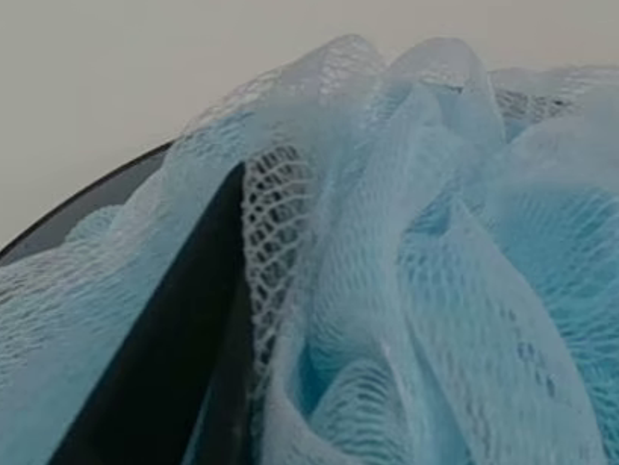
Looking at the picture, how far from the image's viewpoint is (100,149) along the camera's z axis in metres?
0.255

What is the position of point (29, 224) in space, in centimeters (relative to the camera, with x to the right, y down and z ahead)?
(-6.9, -0.2, 25.1)

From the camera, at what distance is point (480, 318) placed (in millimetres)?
94

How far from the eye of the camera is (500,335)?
0.093m

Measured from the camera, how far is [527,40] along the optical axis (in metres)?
0.237

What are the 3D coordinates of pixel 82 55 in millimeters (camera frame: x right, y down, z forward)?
(-61, -49, 272)

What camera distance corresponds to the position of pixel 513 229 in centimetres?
10.3

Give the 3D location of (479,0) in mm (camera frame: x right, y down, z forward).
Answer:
(44, -60, 246)

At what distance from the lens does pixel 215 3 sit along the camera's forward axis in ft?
0.879

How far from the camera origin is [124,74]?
0.868 feet

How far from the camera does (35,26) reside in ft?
0.923

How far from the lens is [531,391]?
0.294ft
